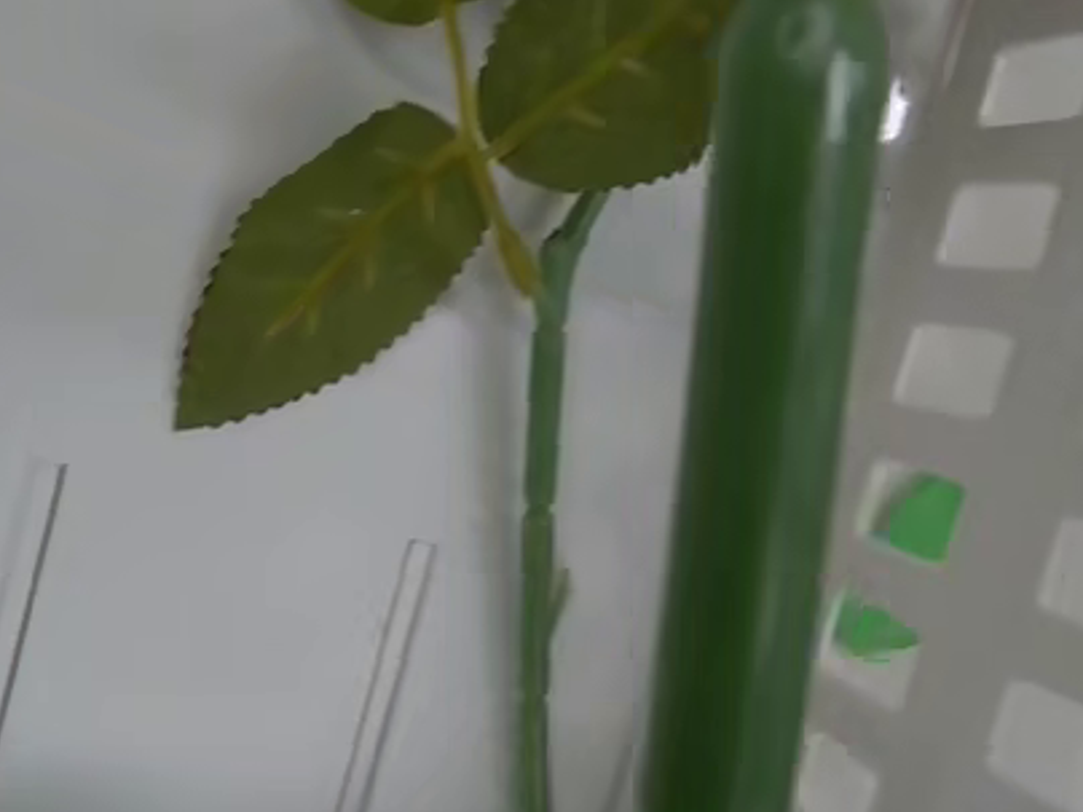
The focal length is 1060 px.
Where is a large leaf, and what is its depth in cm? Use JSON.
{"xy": [336, 261], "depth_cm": 15.8}
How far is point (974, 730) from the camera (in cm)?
16.2
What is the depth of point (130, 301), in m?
0.155
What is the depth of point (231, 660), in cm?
16.7
